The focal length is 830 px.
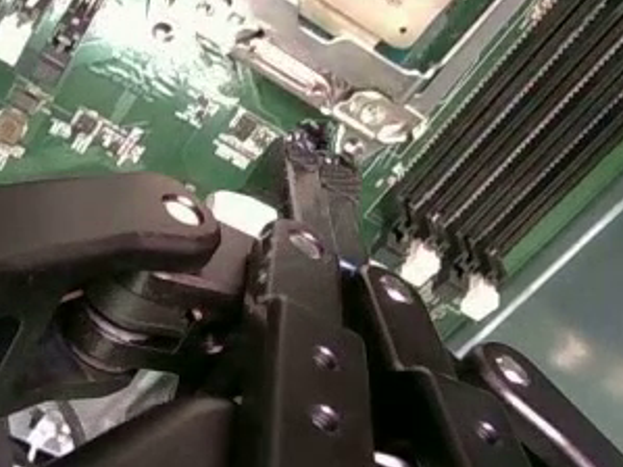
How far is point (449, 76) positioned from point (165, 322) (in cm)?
11.7

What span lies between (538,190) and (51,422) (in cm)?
18.2

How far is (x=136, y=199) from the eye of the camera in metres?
0.11

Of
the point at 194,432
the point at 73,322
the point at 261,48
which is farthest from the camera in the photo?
the point at 261,48

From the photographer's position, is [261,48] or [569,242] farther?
[569,242]

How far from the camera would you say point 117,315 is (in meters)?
0.11

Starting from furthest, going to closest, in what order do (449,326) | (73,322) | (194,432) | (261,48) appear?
(449,326) > (261,48) > (73,322) > (194,432)

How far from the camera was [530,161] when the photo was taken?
0.21 meters

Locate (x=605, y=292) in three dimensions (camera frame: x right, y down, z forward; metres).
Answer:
(0.072, 0.015, 0.210)

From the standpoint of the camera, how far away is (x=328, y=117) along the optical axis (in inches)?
8.24

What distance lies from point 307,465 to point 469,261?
15.2 cm

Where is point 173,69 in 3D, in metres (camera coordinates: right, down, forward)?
(-0.034, -0.040, 0.201)

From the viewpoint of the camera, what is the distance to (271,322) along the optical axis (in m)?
0.10

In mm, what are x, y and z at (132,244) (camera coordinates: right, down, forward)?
(-22, 1, 101)

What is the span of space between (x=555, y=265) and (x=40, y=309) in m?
0.17

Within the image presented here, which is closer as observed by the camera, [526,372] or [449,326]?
[526,372]

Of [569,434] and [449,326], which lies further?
[449,326]

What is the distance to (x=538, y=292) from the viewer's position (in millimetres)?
232

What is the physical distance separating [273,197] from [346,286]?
28 mm

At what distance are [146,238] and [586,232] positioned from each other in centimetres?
15.3

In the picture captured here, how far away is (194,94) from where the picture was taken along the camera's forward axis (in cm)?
20.5

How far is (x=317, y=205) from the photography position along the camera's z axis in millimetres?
144

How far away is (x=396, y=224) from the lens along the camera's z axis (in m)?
0.21
